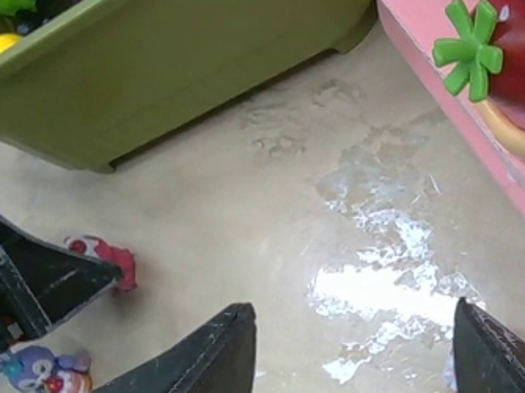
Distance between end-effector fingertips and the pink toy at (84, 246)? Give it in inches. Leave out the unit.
15
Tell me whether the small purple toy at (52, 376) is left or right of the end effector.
left
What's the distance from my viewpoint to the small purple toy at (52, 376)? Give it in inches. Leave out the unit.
19
